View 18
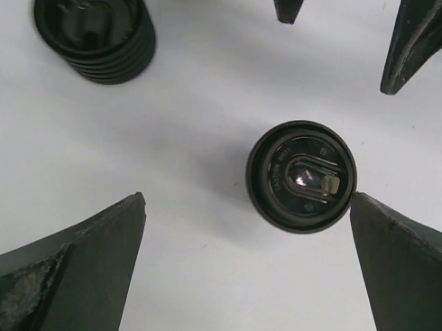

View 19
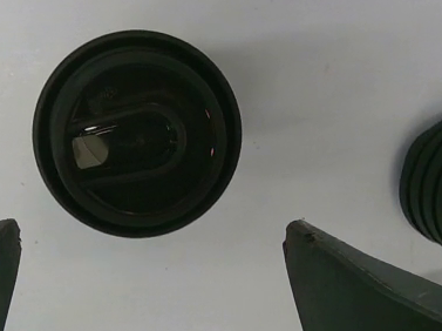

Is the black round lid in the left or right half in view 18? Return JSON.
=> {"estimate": "right"}
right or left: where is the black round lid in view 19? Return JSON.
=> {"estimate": "left"}
